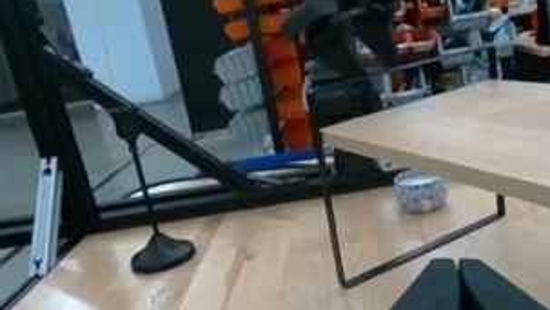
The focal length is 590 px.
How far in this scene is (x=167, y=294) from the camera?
592mm

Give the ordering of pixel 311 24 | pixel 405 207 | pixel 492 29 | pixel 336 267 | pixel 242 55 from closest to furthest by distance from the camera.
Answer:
pixel 336 267
pixel 311 24
pixel 405 207
pixel 492 29
pixel 242 55

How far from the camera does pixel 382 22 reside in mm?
637

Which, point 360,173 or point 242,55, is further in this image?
point 242,55

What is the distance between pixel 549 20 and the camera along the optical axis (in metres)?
2.118

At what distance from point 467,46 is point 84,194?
1798mm

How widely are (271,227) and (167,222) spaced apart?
16.3cm

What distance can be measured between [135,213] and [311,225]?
0.258 metres

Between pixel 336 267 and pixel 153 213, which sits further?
pixel 153 213

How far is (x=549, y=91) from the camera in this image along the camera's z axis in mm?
456

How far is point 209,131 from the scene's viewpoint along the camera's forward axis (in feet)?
13.597

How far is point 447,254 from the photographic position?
53.5 cm

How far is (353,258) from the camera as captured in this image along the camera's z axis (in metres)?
0.572

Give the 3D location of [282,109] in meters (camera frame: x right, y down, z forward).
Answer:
(0.049, -0.222, 2.968)

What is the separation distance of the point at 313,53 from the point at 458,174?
30.2cm

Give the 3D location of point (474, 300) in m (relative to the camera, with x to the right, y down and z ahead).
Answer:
(0.029, 0.021, 0.082)

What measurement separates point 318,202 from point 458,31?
164.0 centimetres

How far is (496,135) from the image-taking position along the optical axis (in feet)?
1.194

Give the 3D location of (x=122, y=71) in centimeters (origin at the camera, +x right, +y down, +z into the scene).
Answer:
(-112.3, -63.0, 482.8)

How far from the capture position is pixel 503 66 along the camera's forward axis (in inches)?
89.11

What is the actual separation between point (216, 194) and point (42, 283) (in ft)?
0.736

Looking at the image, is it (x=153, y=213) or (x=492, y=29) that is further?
(x=492, y=29)

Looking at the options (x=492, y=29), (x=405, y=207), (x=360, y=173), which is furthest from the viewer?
(x=492, y=29)
